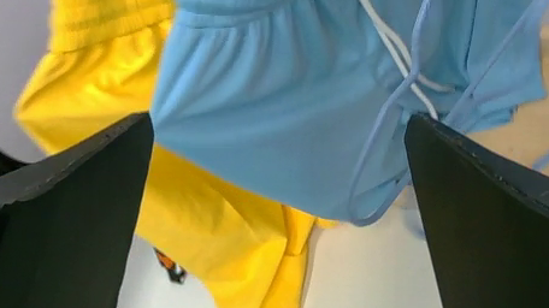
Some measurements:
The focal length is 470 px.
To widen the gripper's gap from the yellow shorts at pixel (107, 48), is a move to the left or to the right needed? Right
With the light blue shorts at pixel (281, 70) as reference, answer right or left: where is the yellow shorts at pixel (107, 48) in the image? Left
